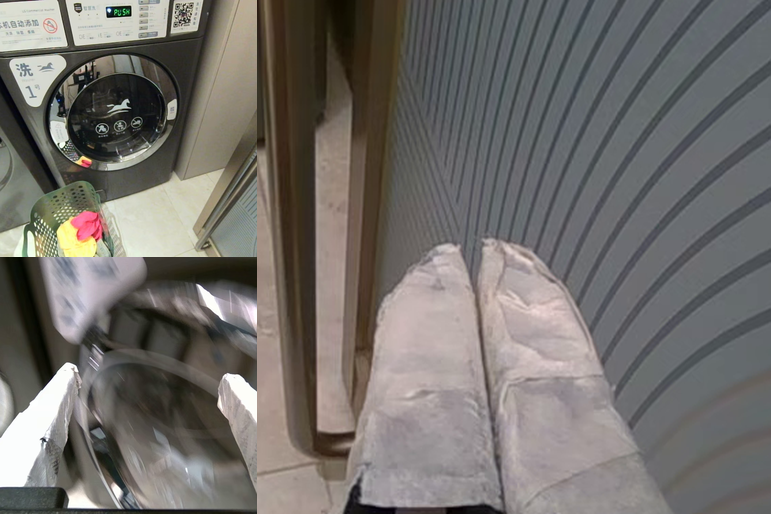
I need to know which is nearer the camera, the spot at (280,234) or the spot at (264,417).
the spot at (280,234)
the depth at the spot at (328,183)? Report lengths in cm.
96.4 centimetres
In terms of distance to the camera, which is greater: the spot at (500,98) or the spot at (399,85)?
the spot at (399,85)
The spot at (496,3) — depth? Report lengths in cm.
32.4 centimetres
